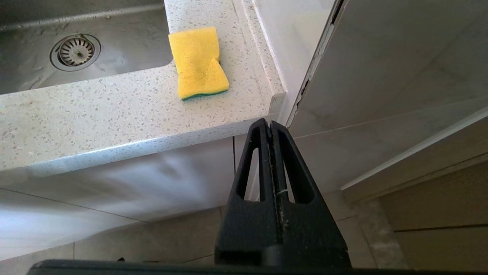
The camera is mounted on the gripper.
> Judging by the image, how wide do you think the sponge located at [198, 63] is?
About 5 centimetres.
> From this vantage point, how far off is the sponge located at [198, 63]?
About 31 centimetres.
